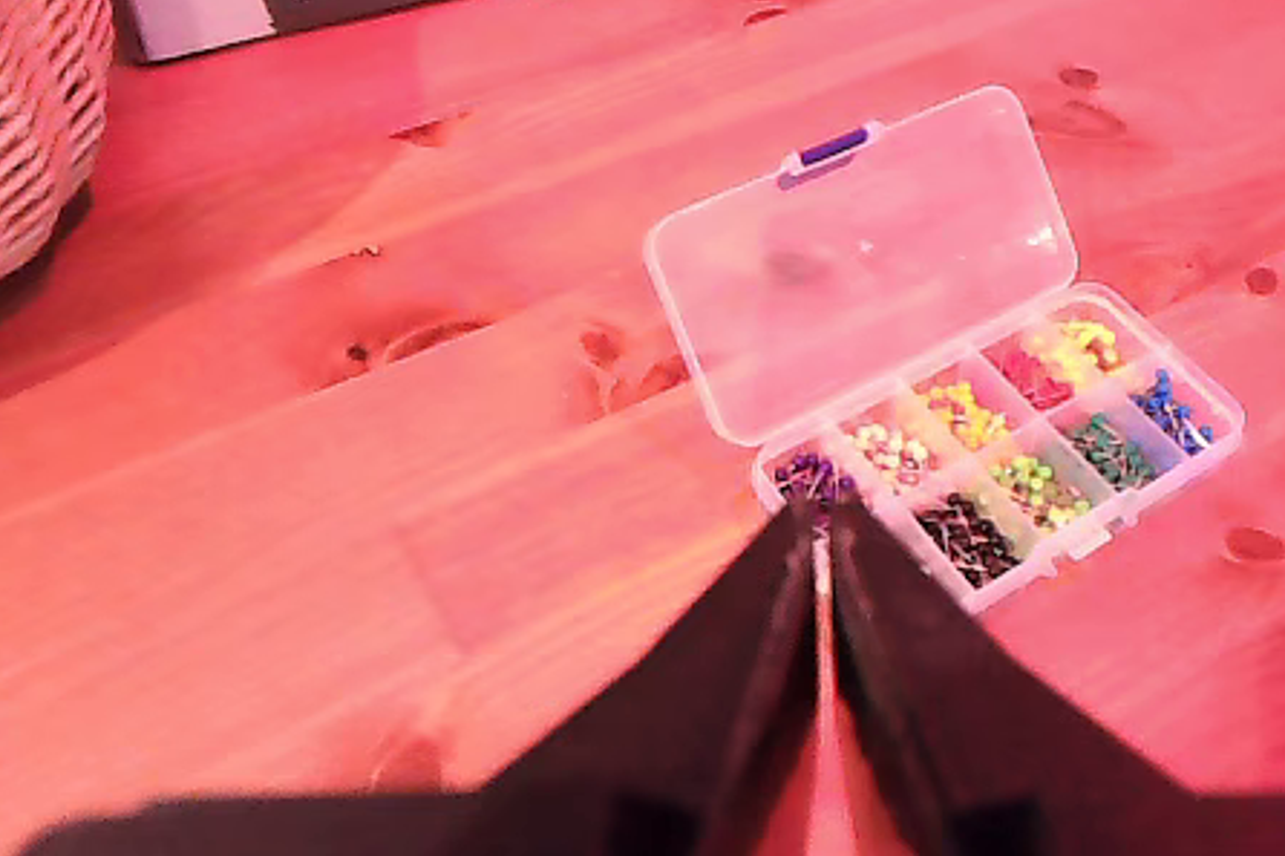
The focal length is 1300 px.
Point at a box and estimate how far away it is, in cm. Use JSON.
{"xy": [883, 269], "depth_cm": 40.8}
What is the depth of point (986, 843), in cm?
6.6
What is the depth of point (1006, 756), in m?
0.082
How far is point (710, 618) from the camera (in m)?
0.104
